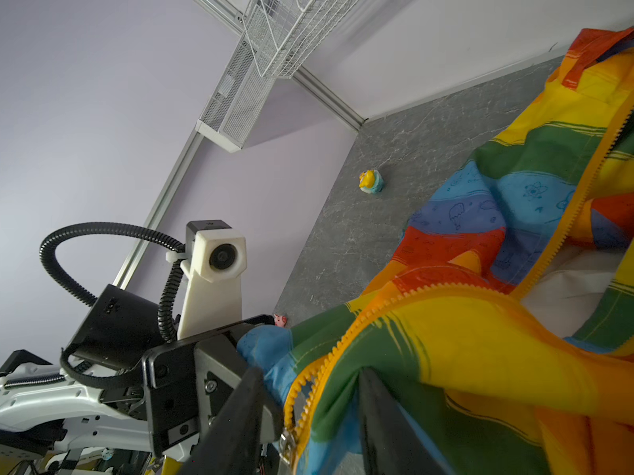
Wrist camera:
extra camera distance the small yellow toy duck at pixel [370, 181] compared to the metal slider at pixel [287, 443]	41 cm.
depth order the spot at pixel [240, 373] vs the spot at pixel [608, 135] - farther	The spot at pixel [608, 135].
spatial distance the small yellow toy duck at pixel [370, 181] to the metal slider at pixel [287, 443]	47 cm.
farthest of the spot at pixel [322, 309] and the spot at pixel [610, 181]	The spot at pixel [322, 309].
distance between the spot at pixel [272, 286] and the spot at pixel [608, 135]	71 cm.
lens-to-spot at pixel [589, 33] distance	27 cm.
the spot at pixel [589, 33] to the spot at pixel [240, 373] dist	43 cm.
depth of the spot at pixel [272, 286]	79 cm.
